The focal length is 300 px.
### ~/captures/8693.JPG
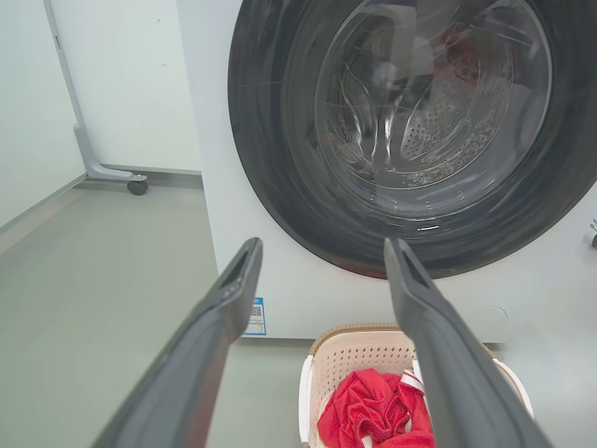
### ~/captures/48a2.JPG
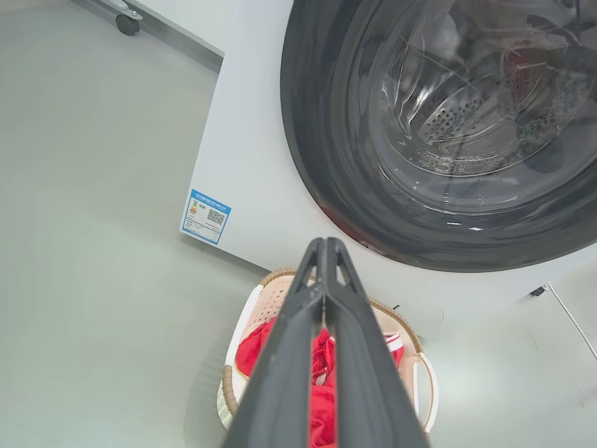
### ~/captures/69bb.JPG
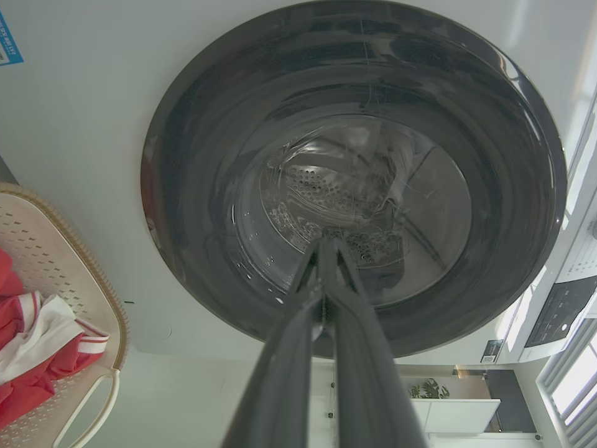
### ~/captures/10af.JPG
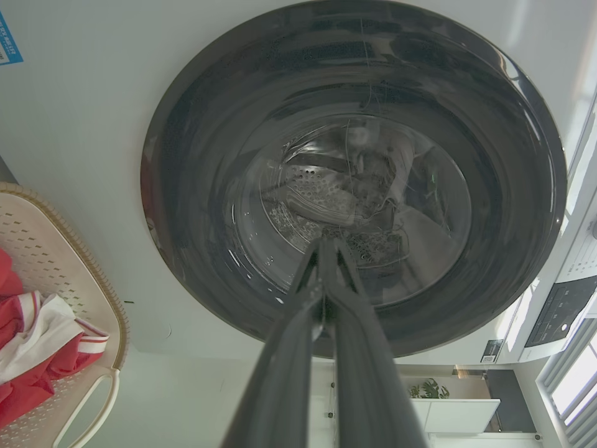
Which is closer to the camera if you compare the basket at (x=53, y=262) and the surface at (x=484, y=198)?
surface at (x=484, y=198)
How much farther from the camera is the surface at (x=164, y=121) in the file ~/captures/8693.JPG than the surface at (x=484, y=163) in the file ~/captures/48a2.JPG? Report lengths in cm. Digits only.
73.7
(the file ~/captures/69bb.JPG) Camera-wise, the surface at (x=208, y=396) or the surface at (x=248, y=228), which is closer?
surface at (x=248, y=228)
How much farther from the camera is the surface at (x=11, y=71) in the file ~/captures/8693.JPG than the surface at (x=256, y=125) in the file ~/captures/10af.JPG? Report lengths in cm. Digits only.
43.9
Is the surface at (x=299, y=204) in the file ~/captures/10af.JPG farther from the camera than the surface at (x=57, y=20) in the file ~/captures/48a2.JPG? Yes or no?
no
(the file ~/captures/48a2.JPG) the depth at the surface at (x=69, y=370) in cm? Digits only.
41.4
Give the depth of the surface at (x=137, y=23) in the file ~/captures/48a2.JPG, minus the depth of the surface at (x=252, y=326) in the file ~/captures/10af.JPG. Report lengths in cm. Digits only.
60.1
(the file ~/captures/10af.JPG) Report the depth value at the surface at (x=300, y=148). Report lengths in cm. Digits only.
38.0
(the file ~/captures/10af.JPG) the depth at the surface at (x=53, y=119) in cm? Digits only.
37.9
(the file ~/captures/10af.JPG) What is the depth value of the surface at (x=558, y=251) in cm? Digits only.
36.4
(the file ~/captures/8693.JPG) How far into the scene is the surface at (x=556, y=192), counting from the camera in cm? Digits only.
39.7
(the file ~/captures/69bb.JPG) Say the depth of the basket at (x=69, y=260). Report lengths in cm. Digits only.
40.2
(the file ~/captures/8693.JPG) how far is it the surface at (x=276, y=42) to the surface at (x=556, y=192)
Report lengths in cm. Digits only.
42.3
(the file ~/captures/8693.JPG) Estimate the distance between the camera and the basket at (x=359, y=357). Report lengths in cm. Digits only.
52.1
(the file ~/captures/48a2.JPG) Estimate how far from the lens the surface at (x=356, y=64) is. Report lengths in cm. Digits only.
34.4
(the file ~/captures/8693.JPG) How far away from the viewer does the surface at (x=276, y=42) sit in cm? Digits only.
33.4
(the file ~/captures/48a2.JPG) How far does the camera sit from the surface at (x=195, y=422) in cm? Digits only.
43.8
